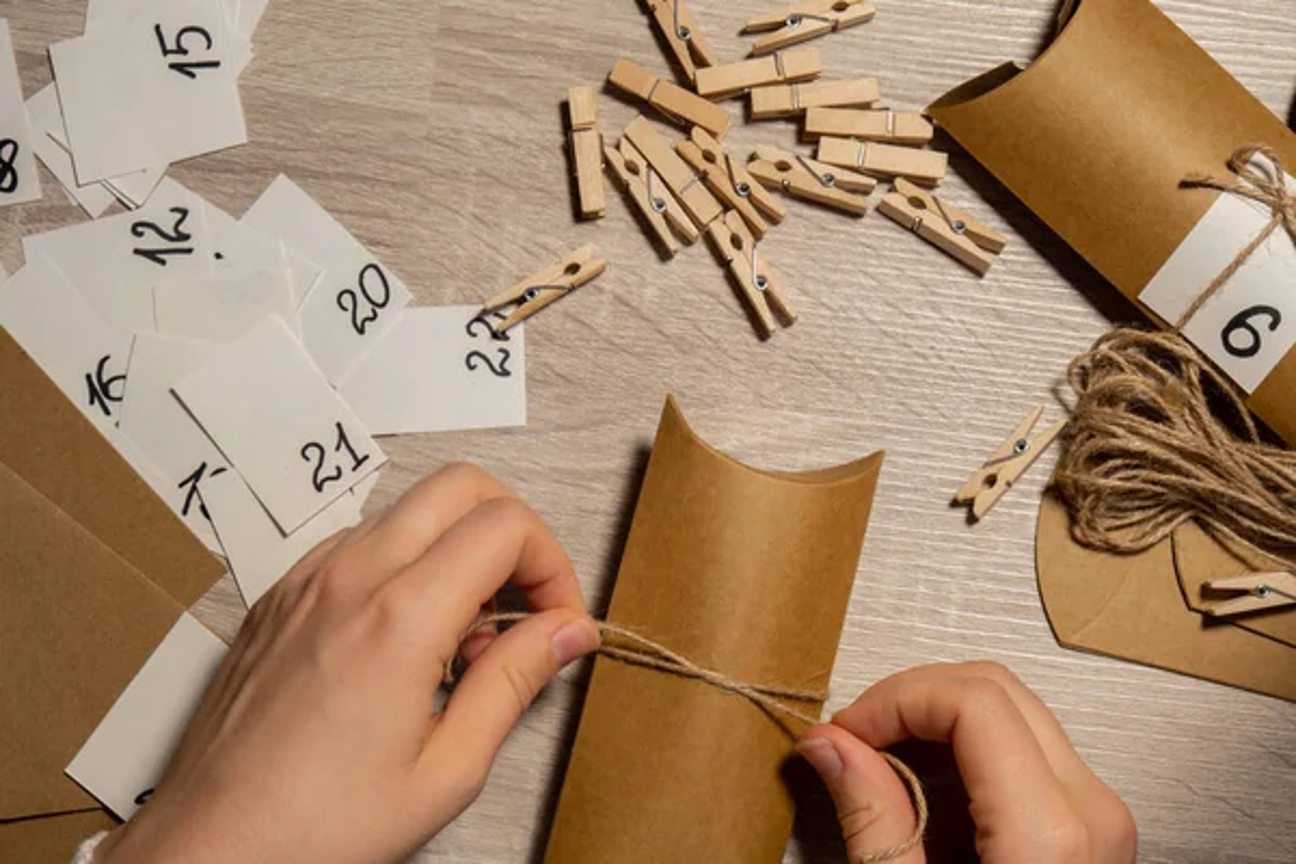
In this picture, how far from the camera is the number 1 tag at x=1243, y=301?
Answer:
46.3 centimetres
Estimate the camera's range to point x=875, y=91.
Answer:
49.3 centimetres
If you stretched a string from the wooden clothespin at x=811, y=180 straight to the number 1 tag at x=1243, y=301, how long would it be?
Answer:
12.0 centimetres
